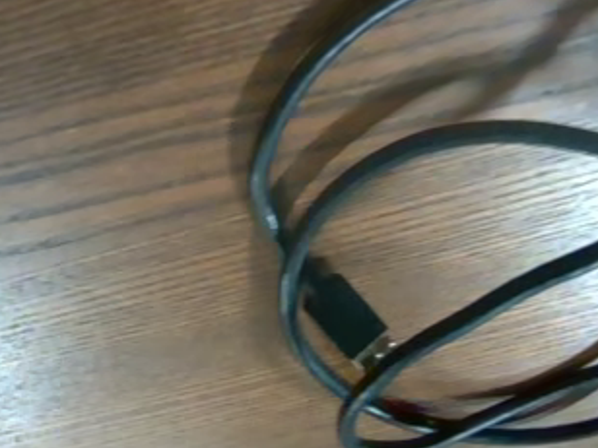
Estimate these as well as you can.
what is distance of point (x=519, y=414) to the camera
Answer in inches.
8.7
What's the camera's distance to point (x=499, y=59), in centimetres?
15.4
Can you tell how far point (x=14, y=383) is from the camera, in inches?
8.0
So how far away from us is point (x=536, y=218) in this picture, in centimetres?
17.9
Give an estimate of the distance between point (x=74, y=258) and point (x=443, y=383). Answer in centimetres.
12.5
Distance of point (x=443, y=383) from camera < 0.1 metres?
no
